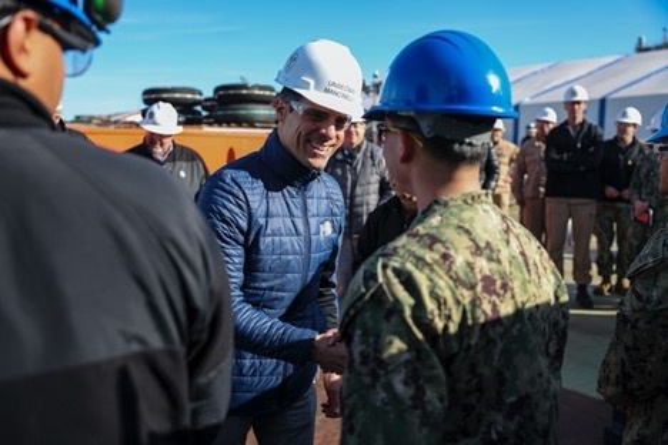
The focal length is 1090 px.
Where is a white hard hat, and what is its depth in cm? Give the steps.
Pixel: (324, 76)
Endpoints: (290, 56), (361, 97)
Span in the image = sqrt((361 - 290)^2 + (97 - 56)^2) = 82 px
Real span: about 23.6 cm
Distance = focal length * real span / span in the image = 1090 * 23.6 / 82 = 313.7 cm
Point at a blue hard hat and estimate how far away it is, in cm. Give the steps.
Pixel: (446, 79)
Endpoints: (384, 82), (507, 77)
Span in the image = sqrt((507 - 384)^2 + (82 - 77)^2) = 123 px
Real span: about 26.9 cm
Distance = focal length * real span / span in the image = 1090 * 26.9 / 123 = 238.4 cm
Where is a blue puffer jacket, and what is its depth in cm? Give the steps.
Pixel: (274, 268)
Endpoints: (274, 131), (277, 408)
Span in the image = sqrt((277 - 274)^2 + (408 - 131)^2) = 277 px
Real span: about 77.4 cm
Distance = focal length * real span / span in the image = 1090 * 77.4 / 277 = 304.6 cm
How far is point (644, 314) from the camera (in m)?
2.784
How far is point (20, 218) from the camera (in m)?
1.914
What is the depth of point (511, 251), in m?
2.345
